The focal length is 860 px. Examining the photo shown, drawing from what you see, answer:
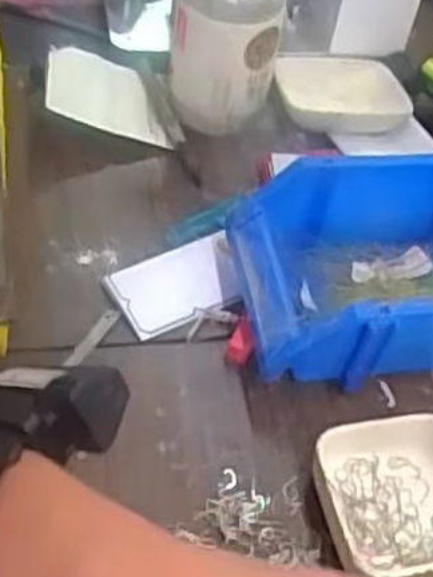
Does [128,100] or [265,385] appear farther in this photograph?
[128,100]

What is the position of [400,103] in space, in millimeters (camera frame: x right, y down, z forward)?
(139, -140, 641)

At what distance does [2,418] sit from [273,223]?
23.8cm

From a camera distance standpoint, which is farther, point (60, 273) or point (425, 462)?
point (60, 273)

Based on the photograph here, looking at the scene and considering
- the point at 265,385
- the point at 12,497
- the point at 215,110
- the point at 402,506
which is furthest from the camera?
the point at 215,110

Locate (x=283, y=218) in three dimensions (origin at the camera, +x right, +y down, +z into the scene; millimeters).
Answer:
(42, -44, 532)

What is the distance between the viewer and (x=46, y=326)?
0.516 metres

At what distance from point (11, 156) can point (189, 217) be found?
0.457 ft

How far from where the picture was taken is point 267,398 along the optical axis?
1.710ft

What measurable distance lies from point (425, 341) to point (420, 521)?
9.5 cm

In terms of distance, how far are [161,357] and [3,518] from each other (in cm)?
23.2

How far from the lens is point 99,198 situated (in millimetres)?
600

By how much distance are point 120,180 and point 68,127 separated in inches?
2.20

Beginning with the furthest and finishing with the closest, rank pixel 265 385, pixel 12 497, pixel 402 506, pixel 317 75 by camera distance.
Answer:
pixel 317 75, pixel 265 385, pixel 402 506, pixel 12 497

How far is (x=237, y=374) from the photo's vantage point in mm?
519

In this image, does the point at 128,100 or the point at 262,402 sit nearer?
the point at 262,402

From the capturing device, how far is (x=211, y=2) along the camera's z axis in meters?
0.593

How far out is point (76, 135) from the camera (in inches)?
24.45

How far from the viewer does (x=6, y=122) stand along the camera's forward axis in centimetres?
62.3

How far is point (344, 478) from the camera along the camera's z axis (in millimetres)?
465

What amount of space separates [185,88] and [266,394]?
0.808 ft

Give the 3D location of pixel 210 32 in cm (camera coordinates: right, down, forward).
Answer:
(-0.4, -17.4, 57.5)

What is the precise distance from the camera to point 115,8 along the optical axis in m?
0.683
